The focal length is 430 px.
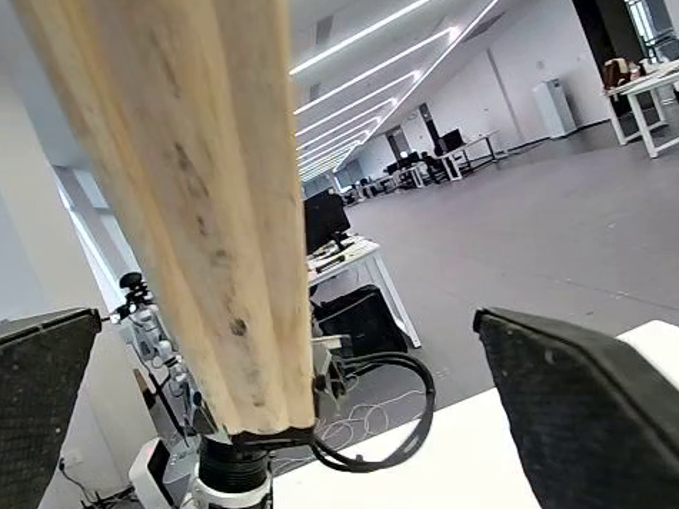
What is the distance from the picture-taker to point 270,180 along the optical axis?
134 millimetres

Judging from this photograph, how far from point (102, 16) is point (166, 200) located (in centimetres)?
5.2

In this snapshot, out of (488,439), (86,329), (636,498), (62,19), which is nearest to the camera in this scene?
(636,498)

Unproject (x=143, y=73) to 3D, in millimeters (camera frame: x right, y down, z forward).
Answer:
(-56, -51, 124)

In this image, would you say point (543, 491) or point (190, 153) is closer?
point (543, 491)

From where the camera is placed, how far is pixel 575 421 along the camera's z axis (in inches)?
2.58

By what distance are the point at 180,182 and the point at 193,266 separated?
2.8 cm

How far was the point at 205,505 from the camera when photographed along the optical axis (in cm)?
33.7

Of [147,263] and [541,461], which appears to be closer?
[541,461]

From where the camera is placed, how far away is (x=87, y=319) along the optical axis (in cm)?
8.7

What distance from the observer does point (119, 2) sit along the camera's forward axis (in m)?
0.12

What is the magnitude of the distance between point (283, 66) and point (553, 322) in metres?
0.10

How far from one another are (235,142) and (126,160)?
0.109ft

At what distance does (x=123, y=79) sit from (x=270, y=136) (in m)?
0.04

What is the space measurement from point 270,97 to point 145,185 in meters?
0.05

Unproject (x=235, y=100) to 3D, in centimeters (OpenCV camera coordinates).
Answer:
(-3.1, -4.4, 12.8)

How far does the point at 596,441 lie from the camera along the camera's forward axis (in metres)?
0.06

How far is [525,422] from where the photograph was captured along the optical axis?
0.08 m

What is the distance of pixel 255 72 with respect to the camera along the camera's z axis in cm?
13.0

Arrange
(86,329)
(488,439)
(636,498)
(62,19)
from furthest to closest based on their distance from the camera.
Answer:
(488,439) > (62,19) > (86,329) > (636,498)

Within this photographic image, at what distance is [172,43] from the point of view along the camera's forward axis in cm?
12.4

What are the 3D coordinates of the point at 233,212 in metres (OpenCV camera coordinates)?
(-0.033, -0.013, 0.132)
